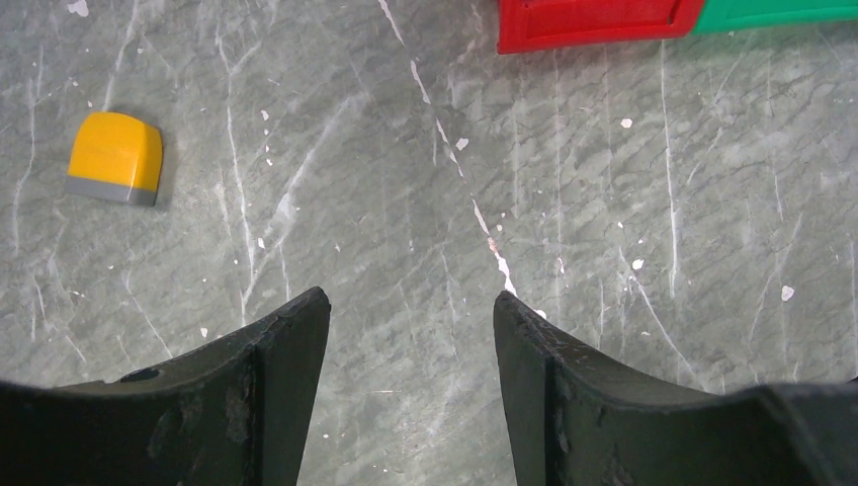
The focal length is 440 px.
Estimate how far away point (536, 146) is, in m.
0.29
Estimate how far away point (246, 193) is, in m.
0.28
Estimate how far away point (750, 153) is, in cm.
29.5
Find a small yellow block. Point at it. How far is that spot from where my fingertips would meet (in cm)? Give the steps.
Where the fingertips would meet: pixel (409, 297), depth: about 14.9 cm
Small yellow block: pixel (114, 166), depth: about 25.5 cm
Forward = object depth - fingertip depth = 25.5 - 14.9 = 10.6 cm
Right of the fingertips: about -17.8 cm
Down from the fingertips: about -6.4 cm
Straight-line distance = sqrt(forward^2 + right^2 + down^2) = sqrt(10.6^2 + (-17.8)^2 + (-6.4)^2) = 21.7 cm
